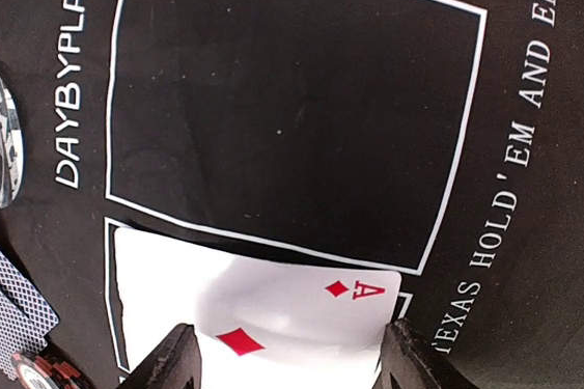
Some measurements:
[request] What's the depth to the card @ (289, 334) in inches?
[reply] Maybe 3.8 inches.
